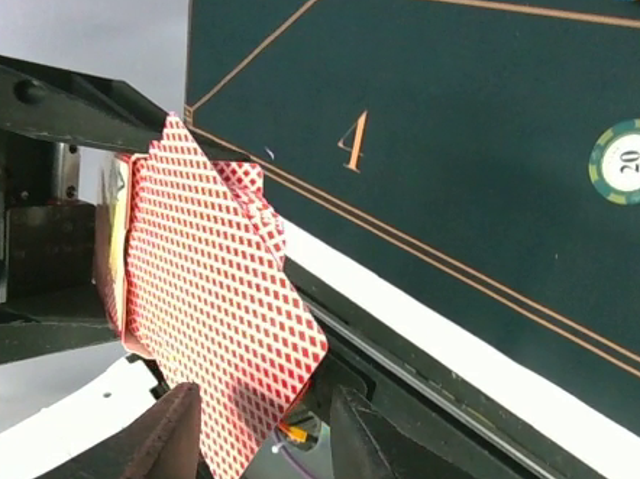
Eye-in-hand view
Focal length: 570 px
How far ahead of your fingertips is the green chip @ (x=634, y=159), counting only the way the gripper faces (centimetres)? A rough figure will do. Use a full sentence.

Ignoring sideways offset, the green chip @ (x=634, y=159) is ahead of the fingertips along the approach axis by 16 centimetres.

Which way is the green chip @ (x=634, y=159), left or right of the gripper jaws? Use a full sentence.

The side of the gripper that the green chip @ (x=634, y=159) is on is the right.

